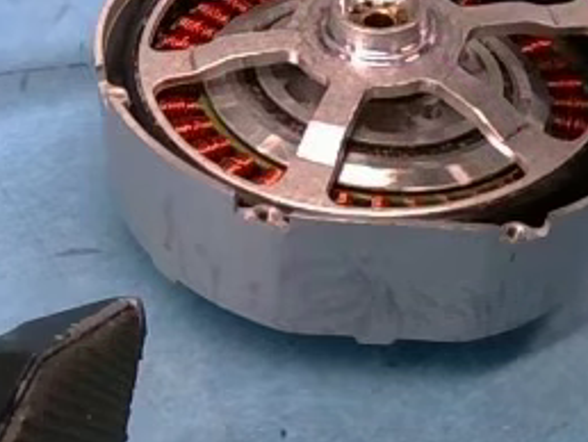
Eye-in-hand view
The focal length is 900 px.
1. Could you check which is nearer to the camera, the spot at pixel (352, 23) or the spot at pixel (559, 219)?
The spot at pixel (559, 219).
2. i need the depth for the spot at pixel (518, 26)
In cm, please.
Approximately 14.7 cm.
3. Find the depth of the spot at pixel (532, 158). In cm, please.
Approximately 12.6 cm.
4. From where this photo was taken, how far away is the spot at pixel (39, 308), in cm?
Approximately 14.5 cm.
